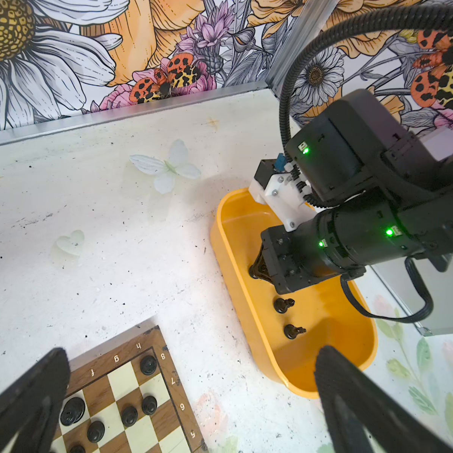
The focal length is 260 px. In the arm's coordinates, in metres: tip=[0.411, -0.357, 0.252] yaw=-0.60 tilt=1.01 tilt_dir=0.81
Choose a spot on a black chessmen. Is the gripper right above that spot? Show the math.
Black chessmen: pixel (73, 411)
Where the gripper would land: (139, 373)
Offset right in the picture ≈ -0.060 m
Offset up in the picture ≈ -0.029 m
Picture right, in the arm's axes = (cos(yaw), sin(yaw)) = (cos(-0.60), sin(-0.60)) = (0.825, -0.565)
Picture up, in the arm's axes = (-sin(yaw), cos(yaw)) = (0.565, 0.825)
Move = offset right × picture right + offset up × picture up = -0.060 × (0.825, -0.565) + (-0.029) × (0.565, 0.825) = (-0.066, 0.010) m
New position = tip + move = (0.411, -0.357) + (-0.066, 0.010) = (0.345, -0.347) m
Distance to move = √((-0.066)² + 0.010²) = 0.067 m
Lined up (within 0.02 m)? 0.067 ≥ 0.02, so no
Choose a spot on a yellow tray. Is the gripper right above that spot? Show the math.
Yellow tray: pixel (322, 312)
Where the gripper would land: (139, 373)
Offset right in the picture ≈ 0.266 m
Offset up in the picture ≈ 0.074 m
Picture right, in the arm's axes = (cos(yaw), sin(yaw)) = (cos(-0.60), sin(-0.60)) = (0.825, -0.565)
Picture up, in the arm's axes = (-sin(yaw), cos(yaw)) = (0.565, 0.825)
Move = offset right × picture right + offset up × picture up = 0.266 × (0.825, -0.565) + 0.074 × (0.565, 0.825) = (0.261, -0.089) m
New position = tip + move = (0.411, -0.357) + (0.261, -0.089) = (0.672, -0.446) m
Distance to move = √(0.261² + (-0.089)²) = 0.276 m
Lined up (within 0.02 m)? 0.276 ≥ 0.02, so no
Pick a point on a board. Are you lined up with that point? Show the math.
Board: pixel (111, 384)
Where the gripper would land: (139, 373)
Offset right in the picture ≈ -0.028 m
Offset up in the picture ≈ -0.008 m
Picture right, in the arm's axes = (cos(yaw), sin(yaw)) = (cos(-0.60), sin(-0.60)) = (0.825, -0.565)
Picture up, in the arm's axes = (-sin(yaw), cos(yaw)) = (0.565, 0.825)
Move = offset right × picture right + offset up × picture up = -0.028 × (0.825, -0.565) + (-0.008) × (0.565, 0.825) = (-0.028, 0.009) m
New position = tip + move = (0.411, -0.357) + (-0.028, 0.009) = (0.383, -0.348) m
Distance to move = √((-0.028)² + 0.009²) = 0.029 m
Lined up (within 0.02 m)? 0.029 ≥ 0.02, so no
